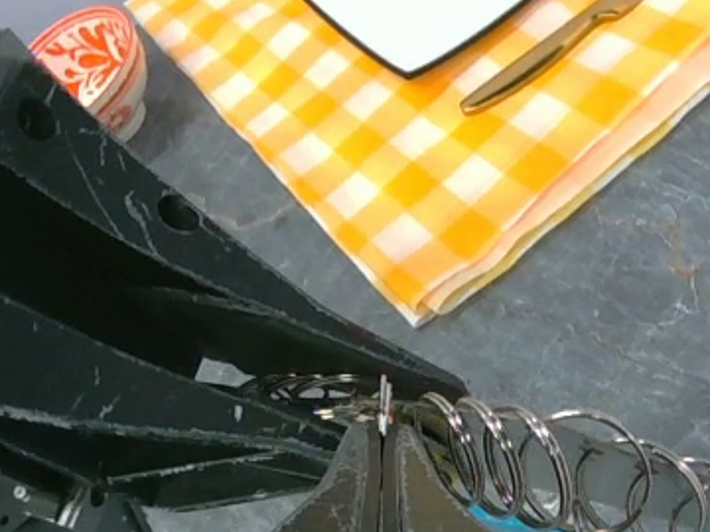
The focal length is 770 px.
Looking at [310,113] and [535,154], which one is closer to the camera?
[535,154]

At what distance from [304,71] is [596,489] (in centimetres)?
43.8

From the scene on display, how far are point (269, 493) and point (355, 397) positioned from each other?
37mm

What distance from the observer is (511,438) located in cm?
14.5

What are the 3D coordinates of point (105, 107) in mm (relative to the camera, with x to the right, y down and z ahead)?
(-165, -104, 531)

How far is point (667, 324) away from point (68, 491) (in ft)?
0.888

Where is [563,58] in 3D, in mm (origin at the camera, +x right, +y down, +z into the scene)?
(120, -119, 448)

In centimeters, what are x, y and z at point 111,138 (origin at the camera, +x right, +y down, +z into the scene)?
(-4.8, -2.5, 15.9)

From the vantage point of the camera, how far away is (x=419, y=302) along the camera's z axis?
0.398m

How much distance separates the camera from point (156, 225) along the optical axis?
6.36 inches

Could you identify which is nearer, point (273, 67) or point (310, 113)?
point (310, 113)

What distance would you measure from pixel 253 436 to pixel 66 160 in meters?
0.065

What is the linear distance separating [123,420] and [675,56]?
37.2 cm

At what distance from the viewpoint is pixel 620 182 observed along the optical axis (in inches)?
15.65

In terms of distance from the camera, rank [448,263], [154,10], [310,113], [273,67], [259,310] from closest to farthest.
[259,310] < [448,263] < [310,113] < [273,67] < [154,10]

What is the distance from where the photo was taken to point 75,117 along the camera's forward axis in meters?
0.153

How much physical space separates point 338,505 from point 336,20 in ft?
1.537

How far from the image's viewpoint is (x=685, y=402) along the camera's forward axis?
329 millimetres

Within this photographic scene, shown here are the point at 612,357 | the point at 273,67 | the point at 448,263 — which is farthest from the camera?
the point at 273,67

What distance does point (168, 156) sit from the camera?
1.828 feet

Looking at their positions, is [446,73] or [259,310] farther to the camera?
[446,73]

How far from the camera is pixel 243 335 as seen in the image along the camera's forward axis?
177mm

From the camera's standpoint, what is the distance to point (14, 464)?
0.178m
